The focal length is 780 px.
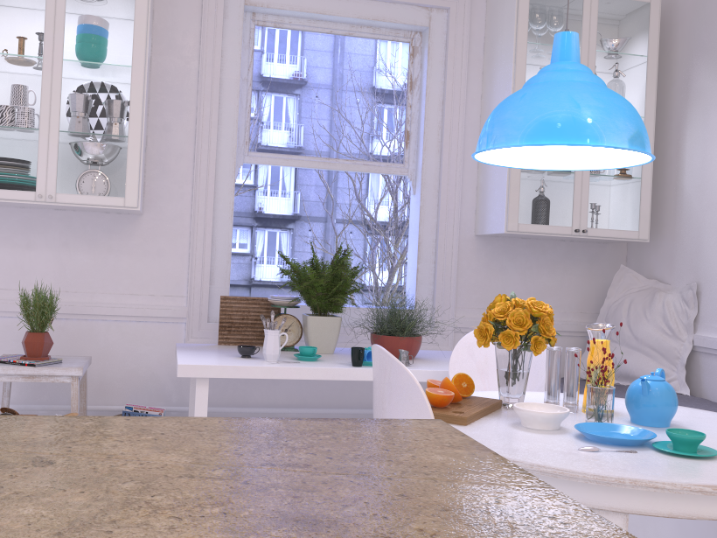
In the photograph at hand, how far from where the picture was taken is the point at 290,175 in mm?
7444

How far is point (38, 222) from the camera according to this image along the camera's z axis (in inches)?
149

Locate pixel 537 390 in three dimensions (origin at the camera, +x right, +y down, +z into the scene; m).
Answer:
(0.66, 0.45, 2.91)

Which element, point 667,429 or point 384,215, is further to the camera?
point 384,215

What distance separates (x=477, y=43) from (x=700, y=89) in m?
1.17

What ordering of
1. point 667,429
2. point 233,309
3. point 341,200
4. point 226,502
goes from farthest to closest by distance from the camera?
point 341,200 → point 233,309 → point 667,429 → point 226,502

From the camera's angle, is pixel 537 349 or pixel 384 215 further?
pixel 384 215

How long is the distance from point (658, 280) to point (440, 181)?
1.29m

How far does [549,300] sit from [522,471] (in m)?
3.80

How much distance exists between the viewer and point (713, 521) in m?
2.70

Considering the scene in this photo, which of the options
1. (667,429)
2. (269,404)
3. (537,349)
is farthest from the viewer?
(269,404)

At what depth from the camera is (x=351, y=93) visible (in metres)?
4.30

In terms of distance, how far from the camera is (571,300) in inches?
176

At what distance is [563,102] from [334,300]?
152cm

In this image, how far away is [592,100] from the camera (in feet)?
7.56

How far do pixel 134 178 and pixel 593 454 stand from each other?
2458mm

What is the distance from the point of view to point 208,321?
4024 mm

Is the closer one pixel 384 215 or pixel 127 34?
pixel 127 34

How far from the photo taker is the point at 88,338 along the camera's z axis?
3848mm

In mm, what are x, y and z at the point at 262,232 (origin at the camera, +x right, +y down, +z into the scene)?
(-917, -352, 7388)

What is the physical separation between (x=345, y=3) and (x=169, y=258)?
1.66m

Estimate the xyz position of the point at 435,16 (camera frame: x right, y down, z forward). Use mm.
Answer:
(422, -1398, 4293)

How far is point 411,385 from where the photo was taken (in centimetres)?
176
